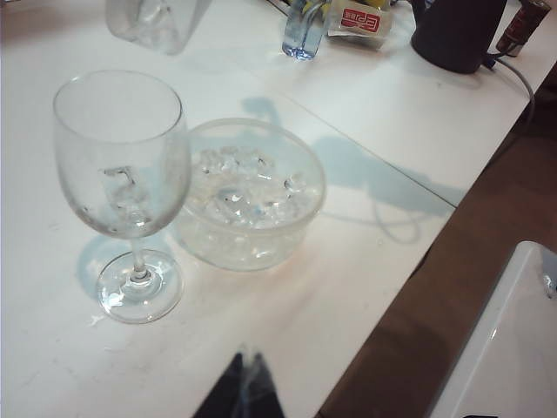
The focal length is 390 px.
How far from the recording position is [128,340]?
32.9cm

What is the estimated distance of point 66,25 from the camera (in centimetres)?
59.4

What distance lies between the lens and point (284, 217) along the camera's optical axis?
0.397m

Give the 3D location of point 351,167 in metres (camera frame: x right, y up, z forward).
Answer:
(0.087, 0.057, 0.530)

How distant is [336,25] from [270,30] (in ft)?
0.399

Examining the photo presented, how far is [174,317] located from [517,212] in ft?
5.487

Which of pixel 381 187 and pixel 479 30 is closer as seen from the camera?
pixel 381 187

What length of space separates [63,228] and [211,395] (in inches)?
8.35

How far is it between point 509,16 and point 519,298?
0.917m

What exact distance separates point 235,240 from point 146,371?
0.142 metres

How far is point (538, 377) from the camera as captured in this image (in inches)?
15.34

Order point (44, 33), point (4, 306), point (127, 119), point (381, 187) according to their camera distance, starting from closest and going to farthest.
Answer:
point (127, 119), point (4, 306), point (381, 187), point (44, 33)

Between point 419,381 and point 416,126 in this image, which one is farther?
point 419,381

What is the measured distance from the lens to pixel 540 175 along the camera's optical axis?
1.849 m

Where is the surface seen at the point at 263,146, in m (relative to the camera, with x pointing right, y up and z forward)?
(-0.025, 0.069, 0.429)

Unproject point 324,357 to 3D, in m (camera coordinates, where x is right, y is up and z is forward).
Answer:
(0.034, -0.132, 0.355)

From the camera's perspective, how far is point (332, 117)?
1.953ft

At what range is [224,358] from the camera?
336 mm

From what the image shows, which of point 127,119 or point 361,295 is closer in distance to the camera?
point 127,119

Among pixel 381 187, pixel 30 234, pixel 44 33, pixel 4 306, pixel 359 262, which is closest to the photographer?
pixel 4 306

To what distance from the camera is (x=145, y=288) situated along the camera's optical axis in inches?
13.95

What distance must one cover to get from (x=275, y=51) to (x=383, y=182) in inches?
12.54

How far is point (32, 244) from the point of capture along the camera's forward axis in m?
0.364
